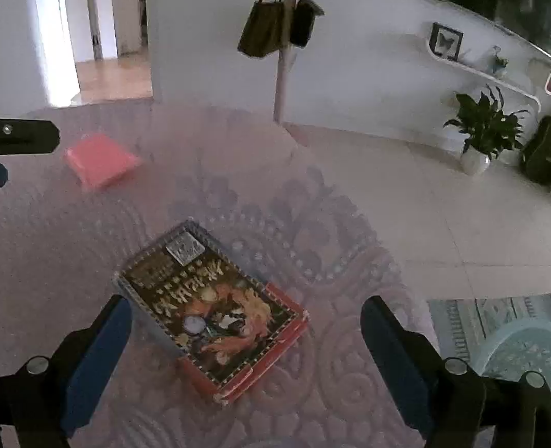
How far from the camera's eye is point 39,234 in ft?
0.587

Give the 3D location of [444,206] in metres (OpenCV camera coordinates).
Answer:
(0.822, -0.082, 1.380)

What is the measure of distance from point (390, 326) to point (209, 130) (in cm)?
23.2

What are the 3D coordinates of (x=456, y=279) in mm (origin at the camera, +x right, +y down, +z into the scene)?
(718, 218, 1093)

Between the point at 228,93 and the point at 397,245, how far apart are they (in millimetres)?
1133

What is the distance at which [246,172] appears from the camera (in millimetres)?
236

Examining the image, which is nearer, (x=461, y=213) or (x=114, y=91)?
(x=461, y=213)

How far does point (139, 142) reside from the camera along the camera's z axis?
0.831ft

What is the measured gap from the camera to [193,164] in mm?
238

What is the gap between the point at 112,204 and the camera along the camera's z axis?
0.668 feet

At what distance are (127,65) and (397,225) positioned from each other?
253.3 centimetres

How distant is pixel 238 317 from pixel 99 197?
0.144 metres

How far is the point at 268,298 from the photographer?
5.91 inches

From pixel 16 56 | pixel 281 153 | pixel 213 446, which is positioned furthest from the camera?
pixel 16 56

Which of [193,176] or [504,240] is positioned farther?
[504,240]

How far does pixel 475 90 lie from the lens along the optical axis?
57.26 inches

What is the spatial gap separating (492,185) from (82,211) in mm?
2015

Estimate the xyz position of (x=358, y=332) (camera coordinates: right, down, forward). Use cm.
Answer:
(4.6, 5.8, 16.0)

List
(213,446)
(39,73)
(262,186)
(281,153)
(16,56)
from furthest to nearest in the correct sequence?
1. (39,73)
2. (16,56)
3. (281,153)
4. (262,186)
5. (213,446)

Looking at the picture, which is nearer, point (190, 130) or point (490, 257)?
point (190, 130)

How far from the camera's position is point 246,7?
1.230 meters

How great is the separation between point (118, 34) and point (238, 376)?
3.291m

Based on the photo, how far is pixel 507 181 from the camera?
1638 millimetres
